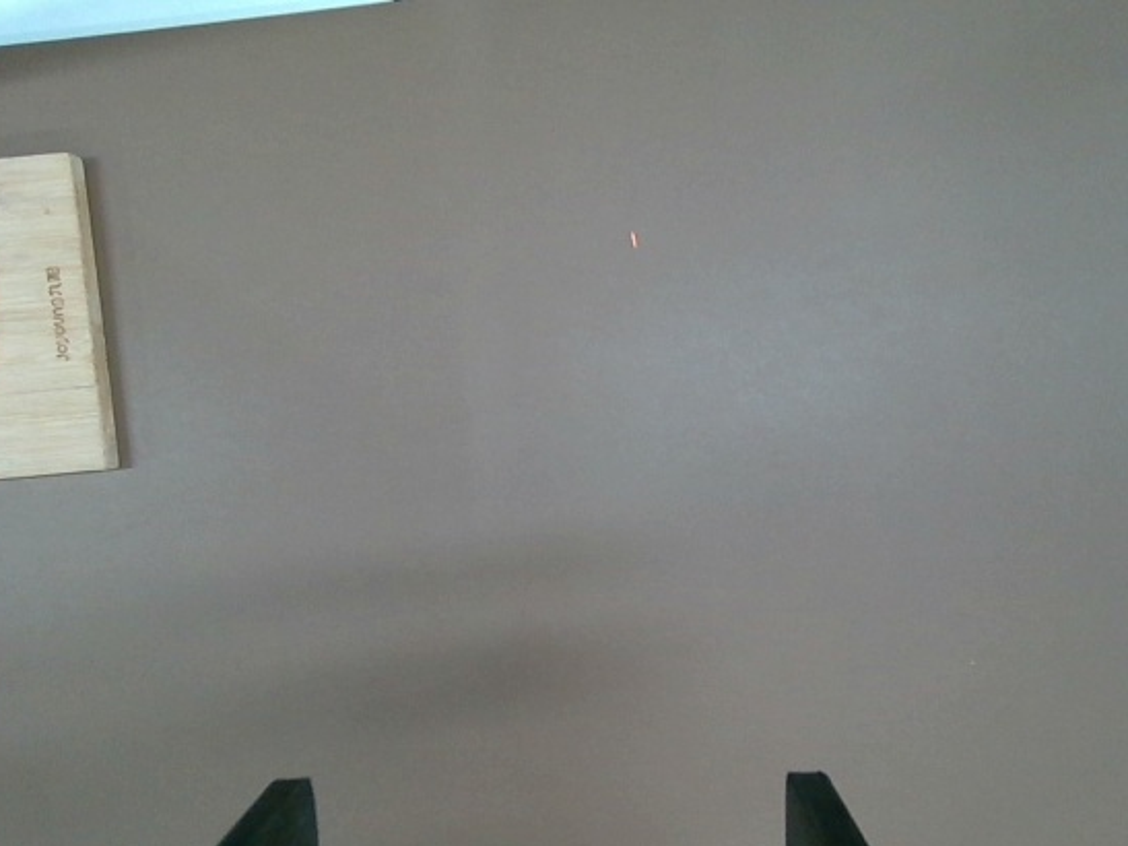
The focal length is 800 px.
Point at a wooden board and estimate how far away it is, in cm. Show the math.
Pixel: (38, 413)
Opposite edges: (2, 160), (29, 475)
Size in the image = √((29 - 2)² + (475 - 160)²) = 316 px
Real size ≈ 23.5 cm
Depth = focal length × real size / size in the image = 800 × 23.5 / 316 = 59.5 cm
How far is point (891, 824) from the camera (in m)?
0.62
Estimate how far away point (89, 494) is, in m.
0.62
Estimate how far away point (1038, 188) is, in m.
0.58
